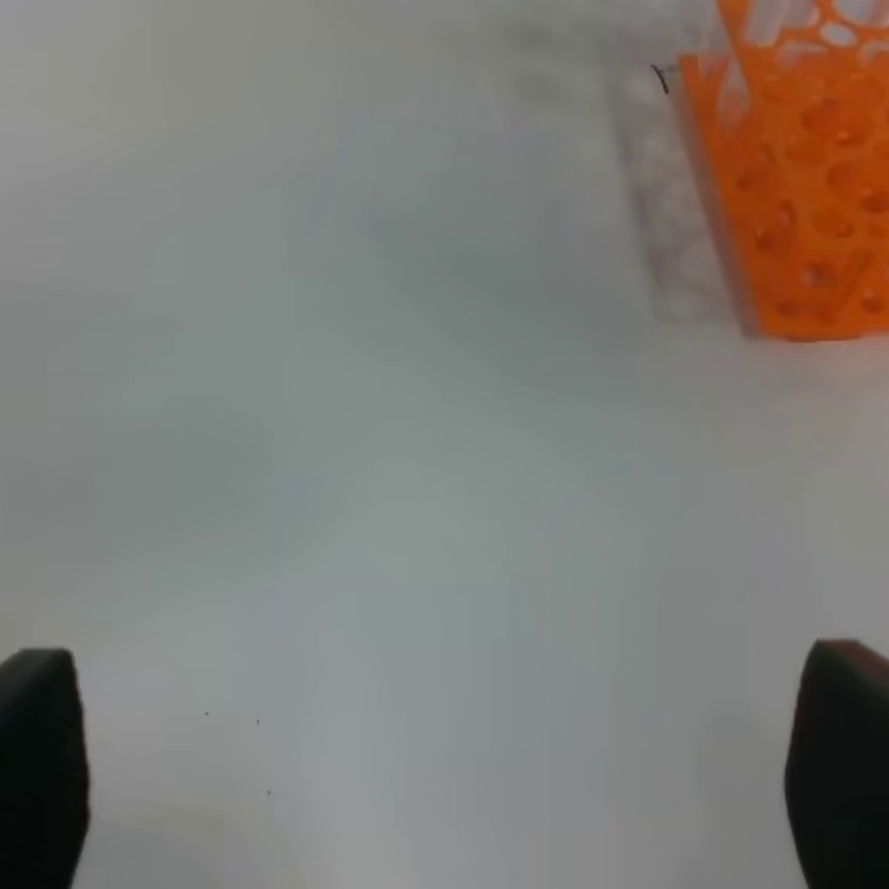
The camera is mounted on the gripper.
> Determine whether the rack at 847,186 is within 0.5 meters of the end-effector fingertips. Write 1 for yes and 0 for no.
1
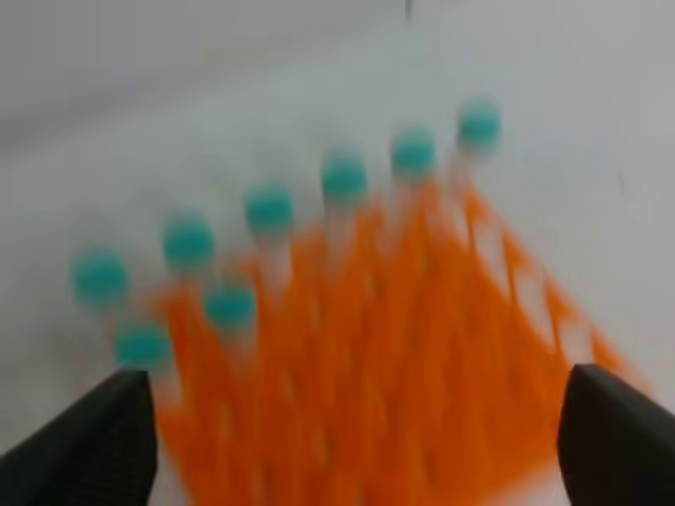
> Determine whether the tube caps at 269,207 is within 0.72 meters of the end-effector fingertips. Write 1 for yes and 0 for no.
1
